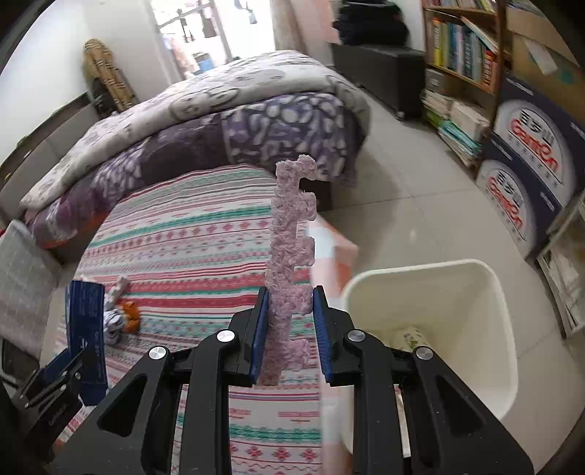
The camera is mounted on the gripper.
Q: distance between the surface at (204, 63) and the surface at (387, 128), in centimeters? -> It comes to 230.3 centimeters.
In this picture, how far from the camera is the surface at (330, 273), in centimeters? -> About 27.2 centimeters from the camera.
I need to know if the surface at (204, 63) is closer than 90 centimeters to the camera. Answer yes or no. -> No.
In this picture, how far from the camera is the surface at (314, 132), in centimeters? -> Roughly 43.8 centimeters from the viewpoint.
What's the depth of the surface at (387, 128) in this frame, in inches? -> Somewhere near 38.2 inches.
